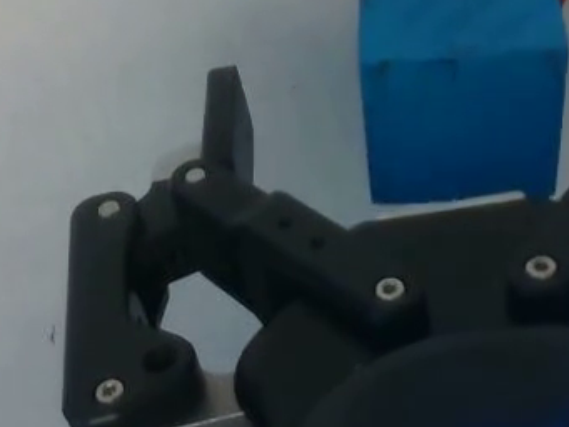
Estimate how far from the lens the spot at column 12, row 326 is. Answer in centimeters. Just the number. 49.0
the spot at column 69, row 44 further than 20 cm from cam yes
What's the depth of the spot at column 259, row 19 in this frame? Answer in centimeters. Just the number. 35.0
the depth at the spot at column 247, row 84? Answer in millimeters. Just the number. 372
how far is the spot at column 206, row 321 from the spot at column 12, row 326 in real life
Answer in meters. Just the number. 0.094
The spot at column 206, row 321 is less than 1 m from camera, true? yes
